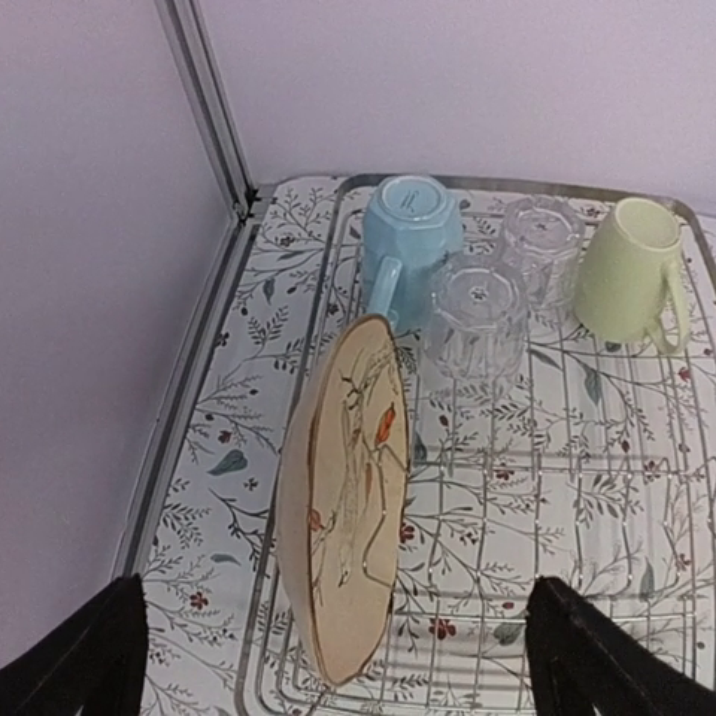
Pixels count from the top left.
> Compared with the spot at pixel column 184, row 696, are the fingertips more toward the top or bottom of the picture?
top
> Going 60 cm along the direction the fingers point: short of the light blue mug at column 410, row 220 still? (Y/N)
N
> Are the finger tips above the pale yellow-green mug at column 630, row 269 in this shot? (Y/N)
N
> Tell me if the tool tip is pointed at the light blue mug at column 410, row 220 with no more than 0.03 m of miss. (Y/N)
N
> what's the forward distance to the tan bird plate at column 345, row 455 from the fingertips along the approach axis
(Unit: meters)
0.156 m
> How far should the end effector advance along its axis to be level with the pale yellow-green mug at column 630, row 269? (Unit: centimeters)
25.8 cm
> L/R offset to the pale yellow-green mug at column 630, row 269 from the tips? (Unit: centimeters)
right 21.3 cm
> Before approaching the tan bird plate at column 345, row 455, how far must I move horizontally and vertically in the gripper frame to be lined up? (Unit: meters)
right 0.004 m and down 0.079 m
